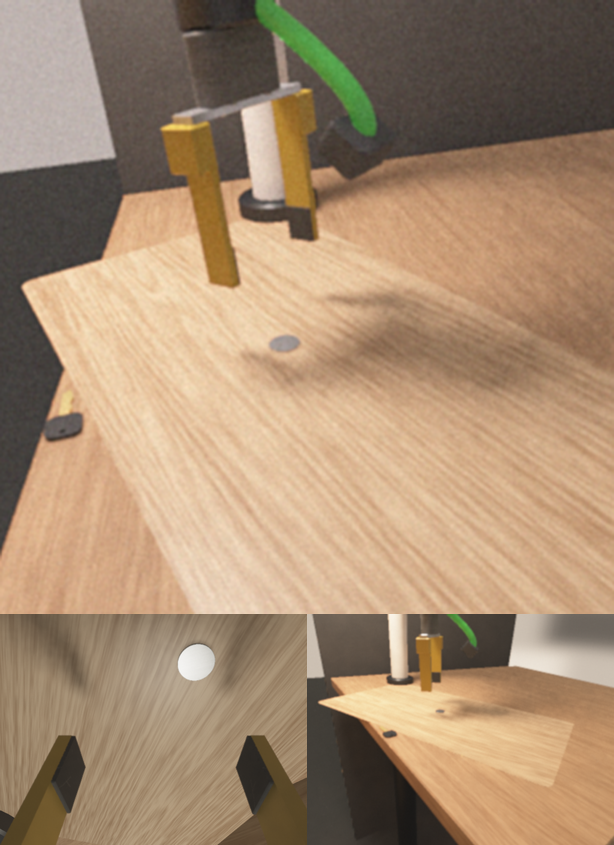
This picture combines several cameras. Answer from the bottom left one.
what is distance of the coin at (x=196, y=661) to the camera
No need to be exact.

13 cm

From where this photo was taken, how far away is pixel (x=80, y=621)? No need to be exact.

12 cm

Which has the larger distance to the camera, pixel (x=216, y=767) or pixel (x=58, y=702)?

Pixel (x=216, y=767)

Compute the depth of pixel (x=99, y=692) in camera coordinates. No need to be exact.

15 cm

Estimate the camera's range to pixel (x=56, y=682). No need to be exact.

15 cm

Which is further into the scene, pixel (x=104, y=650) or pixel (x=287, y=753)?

Pixel (x=287, y=753)

